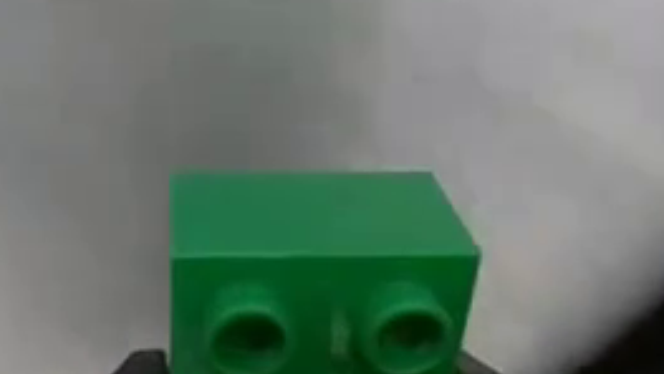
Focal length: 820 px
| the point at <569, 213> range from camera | 14.3 centimeters |
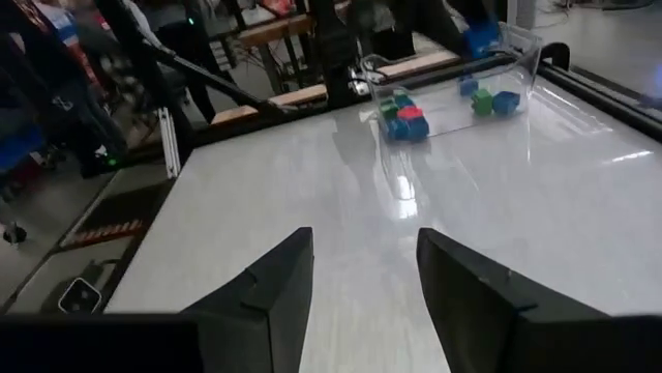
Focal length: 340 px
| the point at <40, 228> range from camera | 257.1 centimeters |
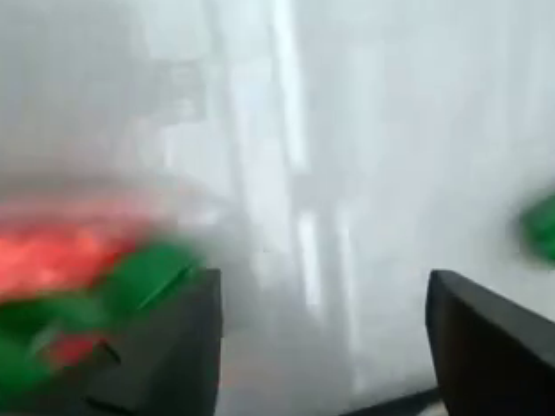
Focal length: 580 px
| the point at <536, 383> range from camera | 7.2 centimeters |
